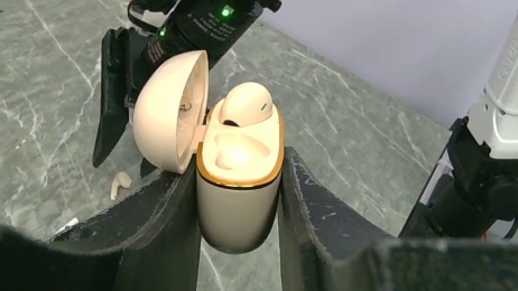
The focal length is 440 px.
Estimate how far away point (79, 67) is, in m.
0.577
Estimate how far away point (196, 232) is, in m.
0.118
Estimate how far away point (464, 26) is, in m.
0.707
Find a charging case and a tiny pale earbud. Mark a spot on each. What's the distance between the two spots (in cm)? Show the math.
Charging case: at (239, 160), depth ≈ 11.2 cm
Tiny pale earbud: at (247, 105), depth ≈ 12.9 cm
Offset in the image plane ≈ 1.4 cm
Depth offset = 12.9 − 11.2 = 1.7 cm
Total distance = √(offset in the image plane² + depth offset²) = √(1.4² + 1.7²) = 2.2 cm
